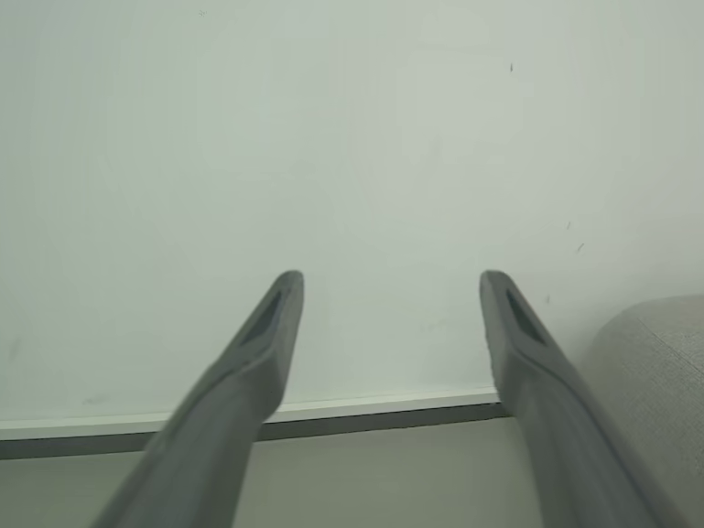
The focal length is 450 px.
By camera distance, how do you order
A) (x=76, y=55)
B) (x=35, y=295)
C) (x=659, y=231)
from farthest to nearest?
(x=659, y=231), (x=35, y=295), (x=76, y=55)

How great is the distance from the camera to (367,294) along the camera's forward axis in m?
0.64

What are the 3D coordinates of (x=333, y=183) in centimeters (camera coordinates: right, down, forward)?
(-2.2, -10.0, 55.7)

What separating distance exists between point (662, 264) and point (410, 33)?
1.889 feet

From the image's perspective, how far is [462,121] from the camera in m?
0.55

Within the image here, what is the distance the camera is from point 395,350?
69.6 centimetres

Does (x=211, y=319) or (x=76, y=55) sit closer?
(x=76, y=55)

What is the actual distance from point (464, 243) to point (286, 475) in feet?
1.45

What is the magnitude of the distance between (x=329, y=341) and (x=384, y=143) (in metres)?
0.30

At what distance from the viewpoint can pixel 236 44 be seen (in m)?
0.47

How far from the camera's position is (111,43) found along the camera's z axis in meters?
0.45

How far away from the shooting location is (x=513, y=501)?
2.150 feet

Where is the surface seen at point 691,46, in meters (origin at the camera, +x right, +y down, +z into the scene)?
(0.453, -0.293, 0.549)

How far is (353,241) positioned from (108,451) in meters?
0.49

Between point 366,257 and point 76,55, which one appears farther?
point 366,257

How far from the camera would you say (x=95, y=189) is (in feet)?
1.69

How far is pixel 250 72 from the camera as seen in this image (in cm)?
48.6

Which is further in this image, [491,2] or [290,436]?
[290,436]

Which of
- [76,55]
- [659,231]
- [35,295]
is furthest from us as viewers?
[659,231]

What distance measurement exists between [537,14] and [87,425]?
2.645 feet

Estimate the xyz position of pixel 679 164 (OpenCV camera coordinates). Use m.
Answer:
(0.495, -0.152, 0.628)

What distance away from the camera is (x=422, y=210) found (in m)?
0.59

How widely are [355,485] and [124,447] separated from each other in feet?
1.15
